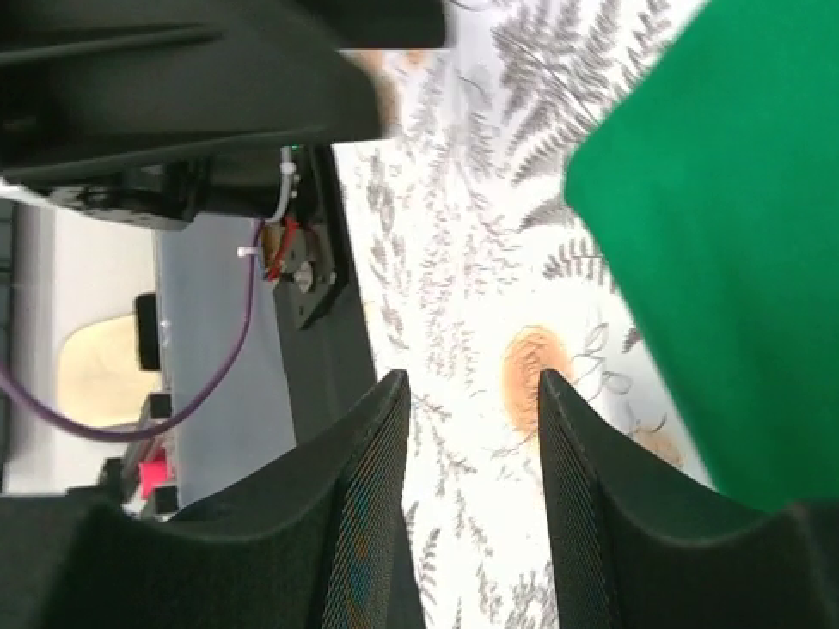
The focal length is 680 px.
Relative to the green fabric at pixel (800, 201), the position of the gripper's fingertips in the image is lower.
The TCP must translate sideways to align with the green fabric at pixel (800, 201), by 2.8 in right.
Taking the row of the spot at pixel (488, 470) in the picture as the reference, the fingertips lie above it.
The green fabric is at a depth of 5.8 in.
